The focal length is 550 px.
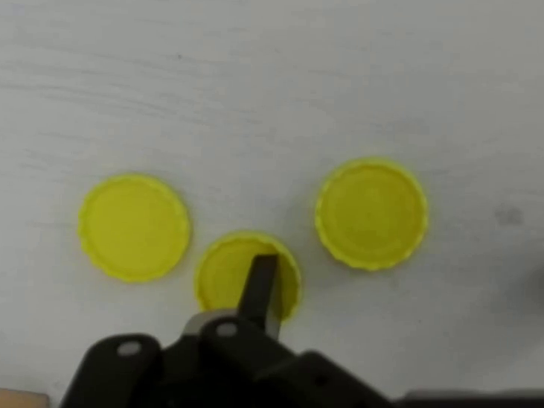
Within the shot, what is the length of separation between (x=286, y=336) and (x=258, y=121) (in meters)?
0.066

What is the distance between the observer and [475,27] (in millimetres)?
141

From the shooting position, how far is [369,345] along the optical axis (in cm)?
16.6

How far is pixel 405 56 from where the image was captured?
0.145 metres

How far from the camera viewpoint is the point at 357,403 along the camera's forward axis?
0.085 meters

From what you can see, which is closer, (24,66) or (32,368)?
(24,66)

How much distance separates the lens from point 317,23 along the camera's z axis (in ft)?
0.481

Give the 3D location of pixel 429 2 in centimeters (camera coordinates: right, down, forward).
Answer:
(4.2, -5.3, 14.1)

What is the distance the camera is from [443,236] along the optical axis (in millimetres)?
155

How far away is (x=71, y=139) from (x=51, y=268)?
4.0 cm

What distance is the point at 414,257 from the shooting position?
0.516 ft

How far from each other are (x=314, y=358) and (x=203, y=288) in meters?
0.075

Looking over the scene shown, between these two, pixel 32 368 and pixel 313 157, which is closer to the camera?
pixel 313 157

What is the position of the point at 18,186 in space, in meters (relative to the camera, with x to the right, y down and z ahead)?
(-0.074, -0.005, 0.168)

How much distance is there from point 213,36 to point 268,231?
0.057m

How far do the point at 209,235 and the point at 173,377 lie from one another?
0.192 ft

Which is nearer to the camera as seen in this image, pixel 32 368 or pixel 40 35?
pixel 40 35

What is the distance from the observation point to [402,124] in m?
0.149

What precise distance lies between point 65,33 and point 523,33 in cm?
12.4

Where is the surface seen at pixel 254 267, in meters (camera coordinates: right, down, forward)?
(-0.004, 0.017, 0.144)

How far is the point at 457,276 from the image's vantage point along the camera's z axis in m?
0.157
